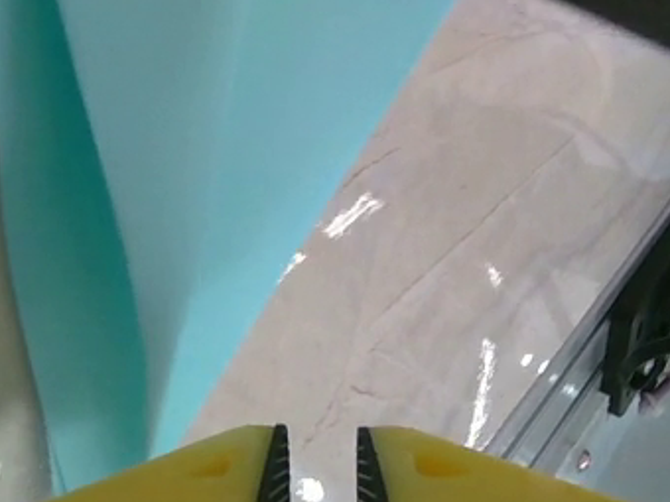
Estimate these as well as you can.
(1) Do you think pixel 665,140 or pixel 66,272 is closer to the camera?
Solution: Pixel 66,272.
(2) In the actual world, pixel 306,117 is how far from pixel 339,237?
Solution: 3 cm.
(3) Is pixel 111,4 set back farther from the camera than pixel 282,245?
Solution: No.
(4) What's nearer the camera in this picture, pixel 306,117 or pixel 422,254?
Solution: Pixel 306,117.
